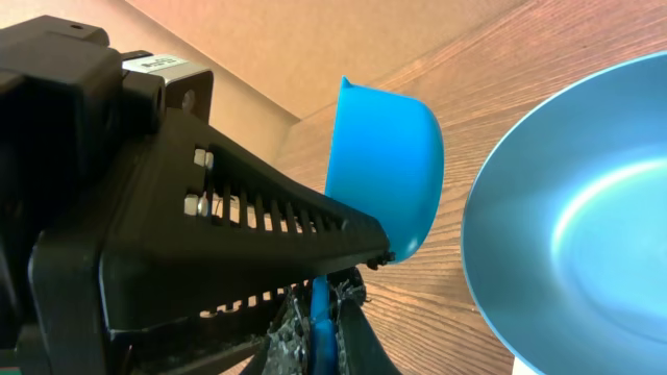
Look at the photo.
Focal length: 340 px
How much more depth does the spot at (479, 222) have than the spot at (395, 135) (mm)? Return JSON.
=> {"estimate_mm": 102}
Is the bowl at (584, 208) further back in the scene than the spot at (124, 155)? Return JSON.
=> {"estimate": true}
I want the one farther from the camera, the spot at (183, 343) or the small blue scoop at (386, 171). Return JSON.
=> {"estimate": "small blue scoop at (386, 171)"}
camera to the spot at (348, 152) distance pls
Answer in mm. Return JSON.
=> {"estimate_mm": 117}
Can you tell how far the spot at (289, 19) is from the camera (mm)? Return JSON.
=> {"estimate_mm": 581}
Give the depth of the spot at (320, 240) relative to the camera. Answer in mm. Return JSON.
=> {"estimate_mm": 92}
